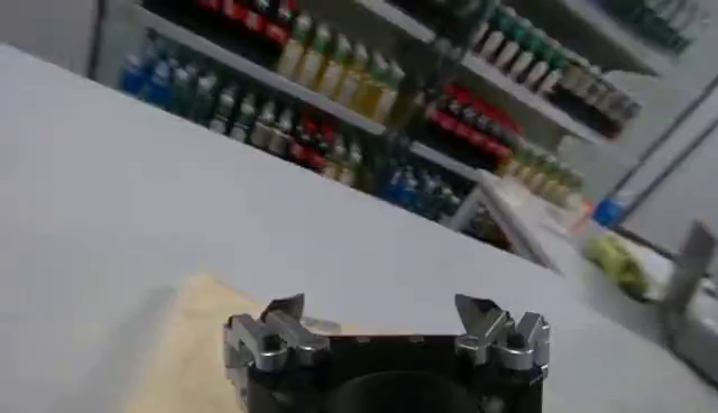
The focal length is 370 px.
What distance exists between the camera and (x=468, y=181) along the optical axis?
169.7cm

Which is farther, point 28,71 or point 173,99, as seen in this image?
point 173,99

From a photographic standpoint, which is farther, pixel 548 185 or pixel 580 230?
pixel 548 185

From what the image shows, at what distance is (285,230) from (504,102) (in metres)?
1.555

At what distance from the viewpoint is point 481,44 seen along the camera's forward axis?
1.317m

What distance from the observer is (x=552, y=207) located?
1417mm

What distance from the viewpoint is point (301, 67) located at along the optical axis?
1.240 m

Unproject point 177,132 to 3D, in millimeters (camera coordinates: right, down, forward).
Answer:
(-251, -108, 508)

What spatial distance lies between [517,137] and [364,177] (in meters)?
0.656

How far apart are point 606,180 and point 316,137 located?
1.360 metres

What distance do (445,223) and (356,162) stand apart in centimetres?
49.5

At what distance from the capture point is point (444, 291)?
52.8 cm

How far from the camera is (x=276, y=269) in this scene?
1.287ft

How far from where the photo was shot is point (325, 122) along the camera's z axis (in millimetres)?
1420

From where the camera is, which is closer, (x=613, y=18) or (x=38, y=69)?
(x=38, y=69)

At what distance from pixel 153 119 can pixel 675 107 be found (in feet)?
7.744

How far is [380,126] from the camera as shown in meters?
1.364

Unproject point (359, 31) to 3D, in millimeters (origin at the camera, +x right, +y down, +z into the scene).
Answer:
(-3, -734, 1512)

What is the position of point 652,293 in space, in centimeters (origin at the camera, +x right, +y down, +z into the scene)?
(85.9, 24.2, 108.0)

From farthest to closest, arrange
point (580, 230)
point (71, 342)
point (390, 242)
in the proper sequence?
point (580, 230) > point (390, 242) > point (71, 342)

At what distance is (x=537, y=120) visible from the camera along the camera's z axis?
1.797 meters

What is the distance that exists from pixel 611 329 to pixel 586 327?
102mm

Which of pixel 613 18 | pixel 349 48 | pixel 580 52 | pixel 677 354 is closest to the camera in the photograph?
pixel 677 354
